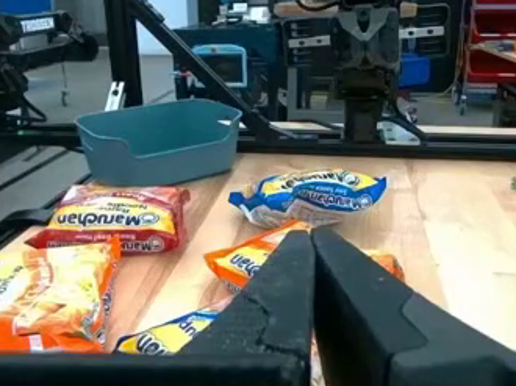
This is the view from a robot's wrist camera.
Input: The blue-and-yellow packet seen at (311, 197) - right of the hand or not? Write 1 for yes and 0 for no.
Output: 1
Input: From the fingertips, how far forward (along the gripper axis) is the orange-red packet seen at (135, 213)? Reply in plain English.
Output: 34.3 centimetres forward.
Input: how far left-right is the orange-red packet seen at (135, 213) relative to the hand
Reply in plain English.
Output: 12.9 centimetres left to line up with the orange-red packet seen at (135, 213).
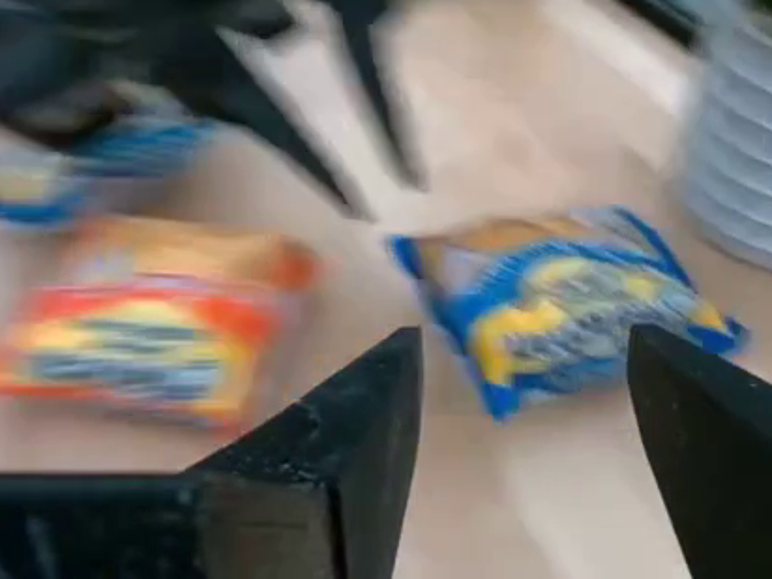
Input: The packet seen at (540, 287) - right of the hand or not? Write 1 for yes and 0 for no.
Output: 1
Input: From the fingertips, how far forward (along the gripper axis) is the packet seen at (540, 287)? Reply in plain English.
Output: 14.2 centimetres forward.
